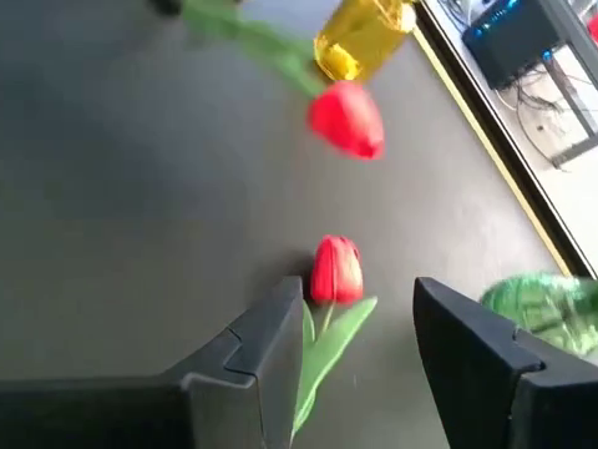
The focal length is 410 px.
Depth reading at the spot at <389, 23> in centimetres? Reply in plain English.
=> Close to 32.3 centimetres.
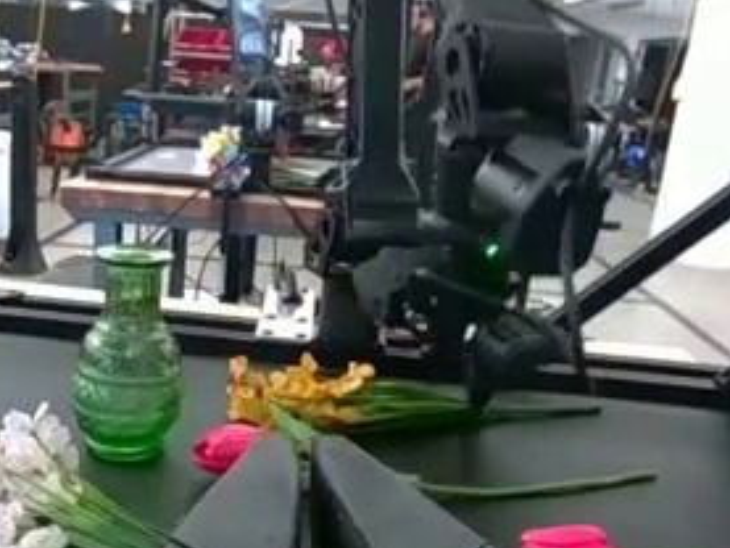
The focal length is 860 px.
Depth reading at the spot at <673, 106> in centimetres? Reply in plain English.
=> Close to 465.6 centimetres.
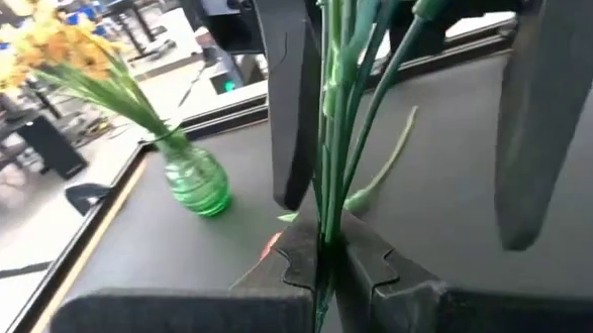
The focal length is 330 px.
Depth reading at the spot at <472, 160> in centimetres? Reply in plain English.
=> Close to 36.2 centimetres.
